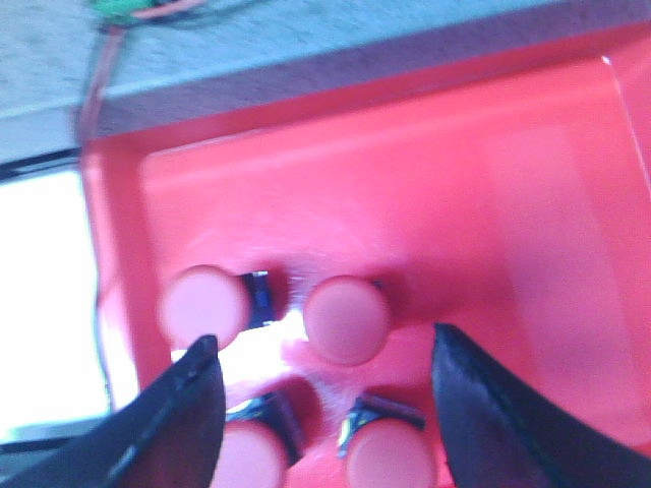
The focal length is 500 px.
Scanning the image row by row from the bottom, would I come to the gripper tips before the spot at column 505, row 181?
yes
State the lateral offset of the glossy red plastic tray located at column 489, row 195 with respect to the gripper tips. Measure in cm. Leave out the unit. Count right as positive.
9.1
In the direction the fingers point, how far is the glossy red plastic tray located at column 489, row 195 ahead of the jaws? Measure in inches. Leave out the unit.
7.0
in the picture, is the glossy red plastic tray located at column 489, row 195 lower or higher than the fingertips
higher
